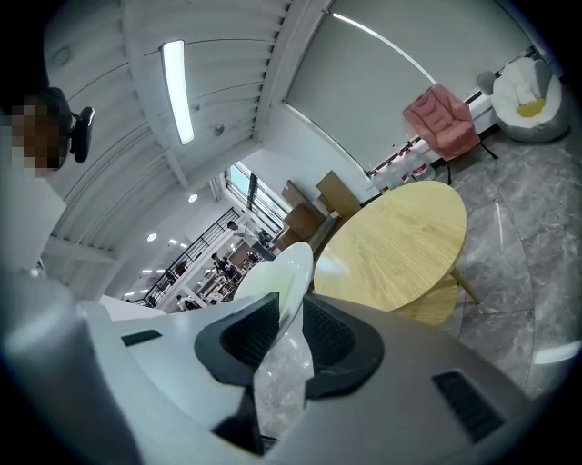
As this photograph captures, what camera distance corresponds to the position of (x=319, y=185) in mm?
2798

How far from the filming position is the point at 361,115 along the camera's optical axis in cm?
153.0

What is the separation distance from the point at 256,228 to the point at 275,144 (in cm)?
401.9

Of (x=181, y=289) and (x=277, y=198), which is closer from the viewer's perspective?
(x=277, y=198)

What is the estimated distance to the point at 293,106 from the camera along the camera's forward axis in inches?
80.52

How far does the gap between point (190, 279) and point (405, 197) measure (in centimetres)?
787.6

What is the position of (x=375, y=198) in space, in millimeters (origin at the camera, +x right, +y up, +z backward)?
(1478, 518, -2188)

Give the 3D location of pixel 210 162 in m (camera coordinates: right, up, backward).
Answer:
(-1.582, 1.290, -2.333)

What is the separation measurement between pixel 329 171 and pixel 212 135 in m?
2.179

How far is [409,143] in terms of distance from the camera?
1331 millimetres

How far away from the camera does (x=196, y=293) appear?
18.377ft

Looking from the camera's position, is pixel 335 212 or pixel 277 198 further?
pixel 277 198

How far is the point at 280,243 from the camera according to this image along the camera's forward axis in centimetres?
375.2

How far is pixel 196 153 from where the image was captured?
1917mm

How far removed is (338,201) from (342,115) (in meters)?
1.553

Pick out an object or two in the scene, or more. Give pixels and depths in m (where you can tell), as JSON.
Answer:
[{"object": "plate", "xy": [278, 278]}, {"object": "table", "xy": [400, 244], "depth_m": 0.306}]

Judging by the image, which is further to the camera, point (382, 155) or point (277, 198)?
point (277, 198)

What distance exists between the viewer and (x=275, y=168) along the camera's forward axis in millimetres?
3267
